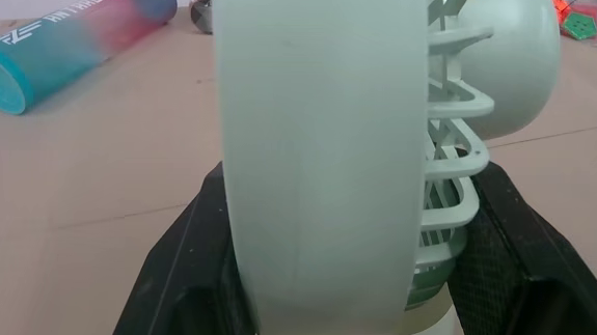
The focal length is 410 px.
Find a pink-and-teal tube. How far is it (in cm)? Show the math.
Location: (46, 53)
Opposite edges: (59, 10), (94, 67)
Size in the image = sqrt((94 - 59)**2 + (67 - 10)**2) = 67 px
True size ~ 6.3 cm
Depth = focal length * true size / size in the image = 410 * 6.3 / 67 = 38.6 cm
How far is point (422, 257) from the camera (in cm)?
6.7
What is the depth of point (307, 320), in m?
0.06
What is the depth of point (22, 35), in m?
0.35
